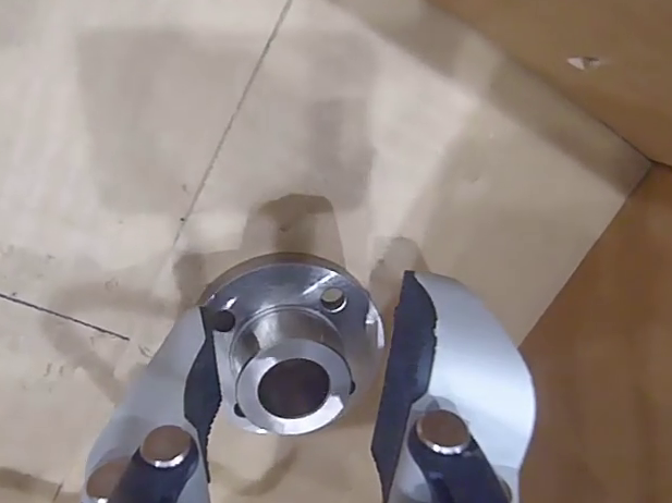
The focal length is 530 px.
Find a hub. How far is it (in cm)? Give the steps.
Pixel: (285, 391)
Opposite edges: (279, 253), (318, 429)
Size in the image = sqrt((318 - 279)^2 + (429 - 253)^2) = 180 px
True size: about 4.6 cm
Depth = focal length * true size / size in the image = 530 * 4.6 / 180 = 13.5 cm
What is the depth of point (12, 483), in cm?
16.3
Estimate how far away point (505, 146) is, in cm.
13.5
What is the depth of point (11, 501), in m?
0.166
